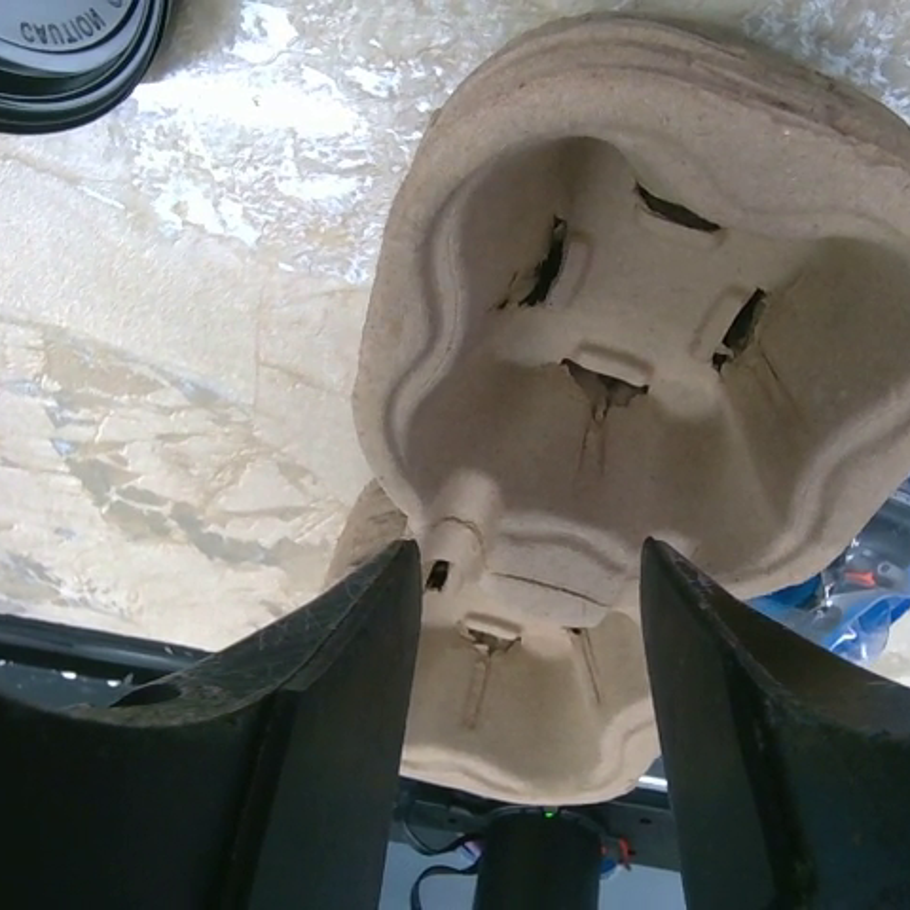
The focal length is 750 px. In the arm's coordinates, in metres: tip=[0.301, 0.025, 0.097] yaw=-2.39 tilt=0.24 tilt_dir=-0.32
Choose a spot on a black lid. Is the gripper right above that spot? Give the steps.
Black lid: at (0, 65)
Spot straight below the gripper: (539, 500)
Error right in the image: about -0.135 m
Error up in the image: about 0.074 m
Image right, in the arm's axes = (cos(yaw), sin(yaw)) = (cos(-2.39), sin(-2.39)) = (-0.731, -0.683)
Image up, in the arm's axes = (-sin(yaw), cos(yaw)) = (0.683, -0.731)
Move = error right * image right + error up * image up = -0.135 * (-0.731, -0.683) + 0.074 * (0.683, -0.731) = (0.149, 0.038) m
New position = tip + move = (0.301, 0.025) + (0.149, 0.038) = (0.450, 0.063) m
Distance to move = sqrt(0.149^2 + 0.038^2) = 0.154 m
Lined up (within 0.02 m)? 0.154 >= 0.02, so no
